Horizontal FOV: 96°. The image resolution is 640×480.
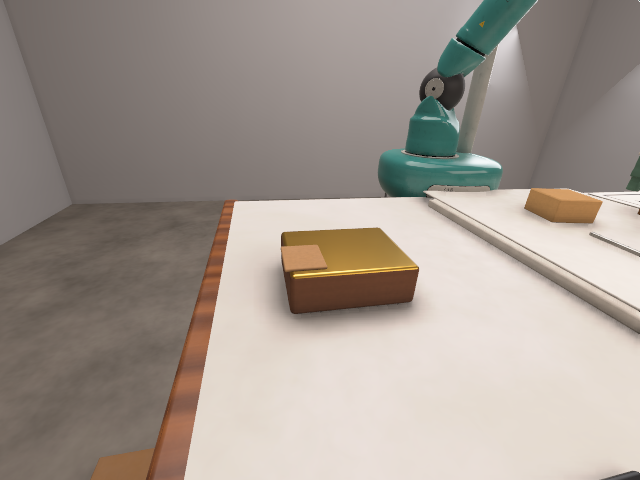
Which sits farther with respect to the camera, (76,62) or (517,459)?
(76,62)

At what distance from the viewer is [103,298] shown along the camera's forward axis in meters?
1.52

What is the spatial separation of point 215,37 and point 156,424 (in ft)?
9.18

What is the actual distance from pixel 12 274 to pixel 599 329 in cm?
251.1

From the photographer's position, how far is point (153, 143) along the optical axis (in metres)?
2.71

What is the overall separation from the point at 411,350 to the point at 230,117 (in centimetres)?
291.2

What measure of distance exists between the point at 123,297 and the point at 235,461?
1.66 m

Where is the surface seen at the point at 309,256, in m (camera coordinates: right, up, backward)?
(-0.013, -0.020, -0.357)

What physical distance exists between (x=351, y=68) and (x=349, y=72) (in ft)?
0.12

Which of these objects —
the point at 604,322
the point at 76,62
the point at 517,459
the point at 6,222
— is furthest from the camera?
the point at 76,62

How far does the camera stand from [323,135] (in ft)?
9.81

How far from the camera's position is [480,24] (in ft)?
2.29

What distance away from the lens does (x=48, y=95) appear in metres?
2.41

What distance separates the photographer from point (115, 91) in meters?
2.48

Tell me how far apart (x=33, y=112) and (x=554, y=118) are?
5.20m

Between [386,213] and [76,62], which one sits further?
[76,62]

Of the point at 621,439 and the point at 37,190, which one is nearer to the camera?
the point at 621,439

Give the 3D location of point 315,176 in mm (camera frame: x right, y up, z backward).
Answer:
(-49, 690, -3155)

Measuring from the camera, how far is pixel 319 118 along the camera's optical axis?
2911 mm

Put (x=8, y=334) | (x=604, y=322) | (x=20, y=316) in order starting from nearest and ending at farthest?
(x=604, y=322), (x=8, y=334), (x=20, y=316)

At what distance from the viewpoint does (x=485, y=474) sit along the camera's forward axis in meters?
0.20

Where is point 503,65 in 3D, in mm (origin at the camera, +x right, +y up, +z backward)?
(1932, 1837, -3059)

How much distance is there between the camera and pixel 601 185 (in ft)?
9.78
